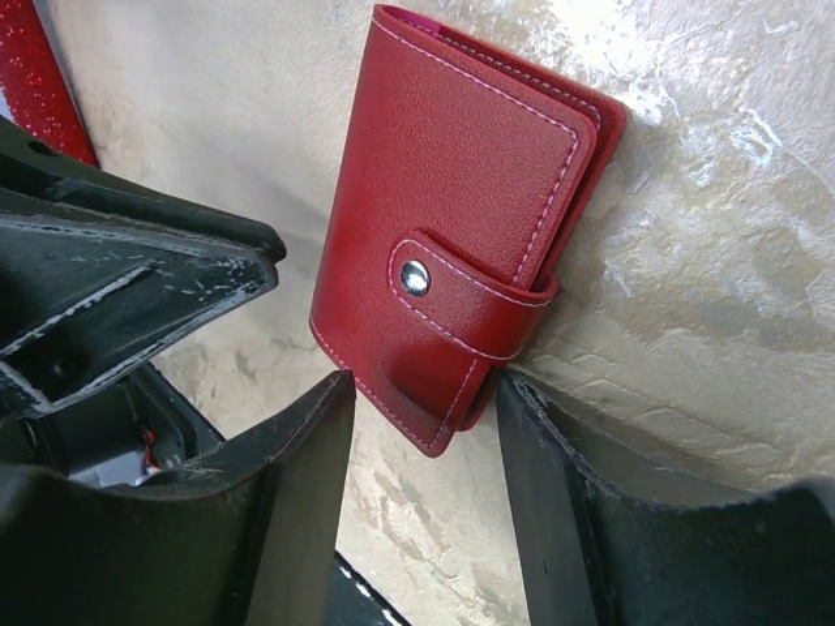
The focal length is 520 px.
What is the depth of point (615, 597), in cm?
6.3
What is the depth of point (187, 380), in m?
0.356
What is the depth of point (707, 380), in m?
0.111
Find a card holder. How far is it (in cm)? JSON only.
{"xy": [476, 155], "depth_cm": 11.3}
